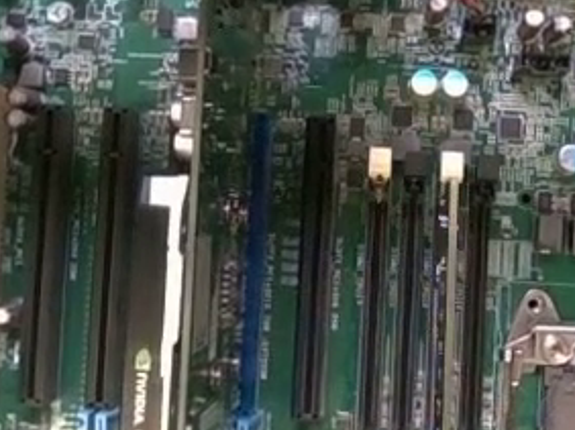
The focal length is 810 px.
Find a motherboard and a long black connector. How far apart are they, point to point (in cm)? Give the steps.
Motherboard: at (288, 265), depth ~ 24.5 cm
Long black connector: at (321, 129), depth ~ 24.1 cm
Gap in the image plane ~ 4.2 cm
Depth gap = 24.5 - 24.1 = 0.4 cm
Straight-line distance = sqrt(gap in the image plane**2 + depth gap**2) = sqrt(4.2**2 + 0.4**2) = 4.2 cm
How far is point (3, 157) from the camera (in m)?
0.24
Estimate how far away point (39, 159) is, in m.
0.24
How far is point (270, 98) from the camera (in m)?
0.25
